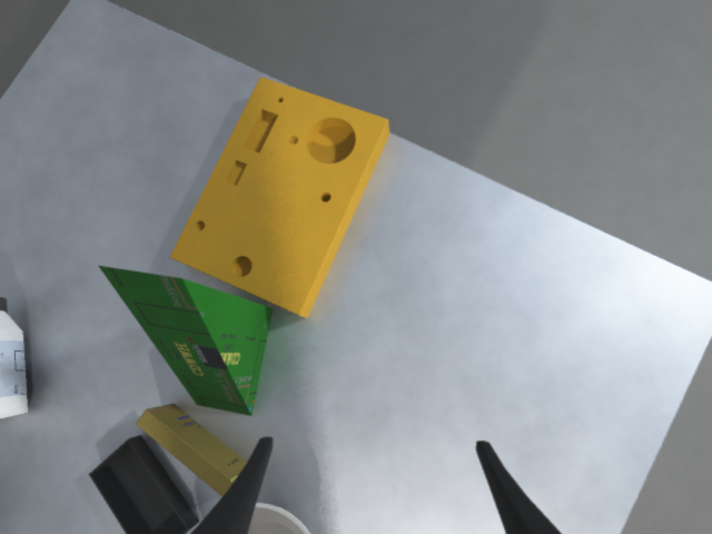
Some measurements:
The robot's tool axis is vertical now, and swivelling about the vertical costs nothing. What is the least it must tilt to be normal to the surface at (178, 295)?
Approx. 60°

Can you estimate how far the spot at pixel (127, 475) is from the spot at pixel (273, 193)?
Approx. 0.286 m

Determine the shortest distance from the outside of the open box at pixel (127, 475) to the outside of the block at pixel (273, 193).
Approx. 0.158 m

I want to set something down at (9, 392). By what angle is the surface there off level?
Approx. 76°

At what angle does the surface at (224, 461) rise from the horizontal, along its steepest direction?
Approx. 90°

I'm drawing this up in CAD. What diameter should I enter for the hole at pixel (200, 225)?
Approx. 0.010 m

